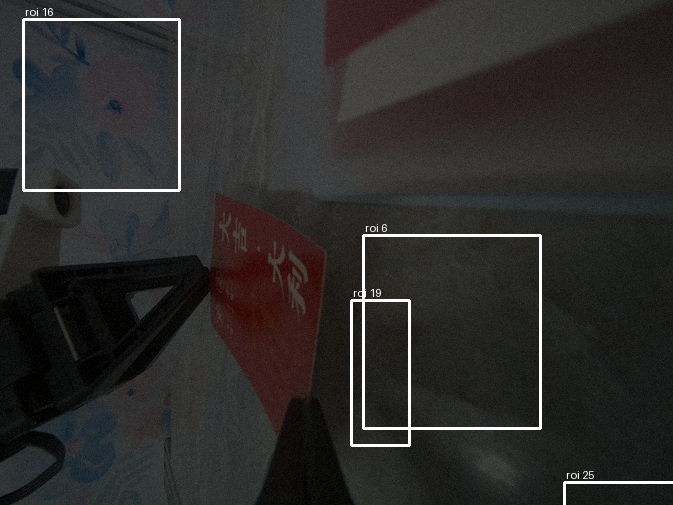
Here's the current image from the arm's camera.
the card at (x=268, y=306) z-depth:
12.9 centimetres
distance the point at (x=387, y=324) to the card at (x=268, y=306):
5.8 centimetres
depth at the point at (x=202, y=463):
28.4 centimetres
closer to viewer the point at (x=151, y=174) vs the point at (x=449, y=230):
The point at (x=449, y=230)
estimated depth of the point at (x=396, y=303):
9.4 centimetres
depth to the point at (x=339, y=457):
11.4 centimetres
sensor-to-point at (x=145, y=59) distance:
52.3 centimetres
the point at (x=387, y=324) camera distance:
9.7 centimetres
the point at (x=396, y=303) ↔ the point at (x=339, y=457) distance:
6.7 centimetres
